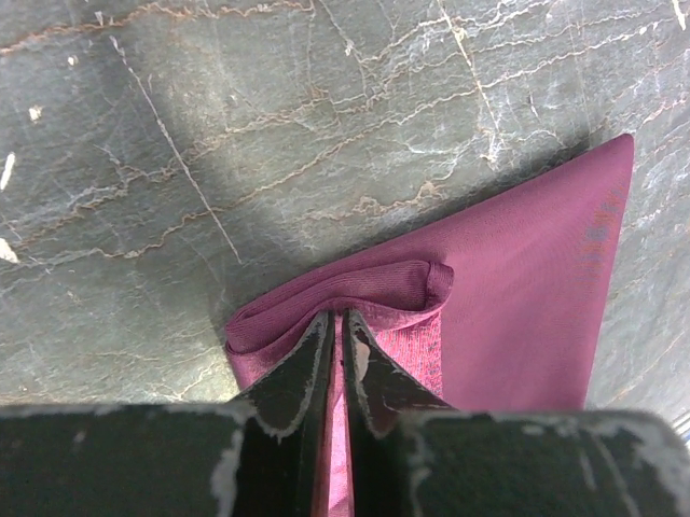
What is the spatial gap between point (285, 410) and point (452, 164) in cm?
10.7

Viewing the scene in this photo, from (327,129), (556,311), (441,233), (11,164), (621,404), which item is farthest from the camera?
(621,404)

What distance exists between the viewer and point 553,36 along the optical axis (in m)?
0.150

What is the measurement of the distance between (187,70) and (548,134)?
0.425 ft

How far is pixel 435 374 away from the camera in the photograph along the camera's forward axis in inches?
7.45

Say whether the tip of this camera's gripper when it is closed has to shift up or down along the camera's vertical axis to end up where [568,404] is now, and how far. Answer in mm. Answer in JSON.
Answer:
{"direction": "down", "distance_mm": 68}

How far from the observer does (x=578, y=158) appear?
0.588 feet

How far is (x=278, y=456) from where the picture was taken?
0.044 metres

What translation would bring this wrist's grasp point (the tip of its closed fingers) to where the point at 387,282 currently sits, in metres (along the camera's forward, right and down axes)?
(0.006, 0.017, -0.011)

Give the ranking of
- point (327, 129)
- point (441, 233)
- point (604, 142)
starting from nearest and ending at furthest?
point (327, 129) < point (441, 233) < point (604, 142)

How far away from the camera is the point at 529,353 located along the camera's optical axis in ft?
0.762

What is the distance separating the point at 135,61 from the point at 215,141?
23 mm

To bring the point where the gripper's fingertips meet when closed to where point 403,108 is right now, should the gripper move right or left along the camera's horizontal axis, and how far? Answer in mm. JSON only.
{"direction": "right", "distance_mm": 20}

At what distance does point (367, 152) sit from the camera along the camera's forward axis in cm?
13.4

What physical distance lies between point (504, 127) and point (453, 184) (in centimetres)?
2.6

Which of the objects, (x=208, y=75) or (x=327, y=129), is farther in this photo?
(x=327, y=129)

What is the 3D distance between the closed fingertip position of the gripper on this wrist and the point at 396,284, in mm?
24

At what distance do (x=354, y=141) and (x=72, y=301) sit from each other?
0.271 ft

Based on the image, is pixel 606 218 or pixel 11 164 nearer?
pixel 11 164

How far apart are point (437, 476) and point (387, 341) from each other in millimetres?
133

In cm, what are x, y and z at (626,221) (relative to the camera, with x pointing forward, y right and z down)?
(23.2, 14.1, -1.9)

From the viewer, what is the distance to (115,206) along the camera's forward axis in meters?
0.106

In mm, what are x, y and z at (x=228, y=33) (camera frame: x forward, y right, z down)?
(101, -26, -49)

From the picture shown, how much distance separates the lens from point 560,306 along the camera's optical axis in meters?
0.223

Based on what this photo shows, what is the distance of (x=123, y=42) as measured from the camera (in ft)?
0.303

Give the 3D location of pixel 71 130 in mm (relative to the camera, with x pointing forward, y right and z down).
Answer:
(95, -56, -26)

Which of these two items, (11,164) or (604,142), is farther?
(604,142)
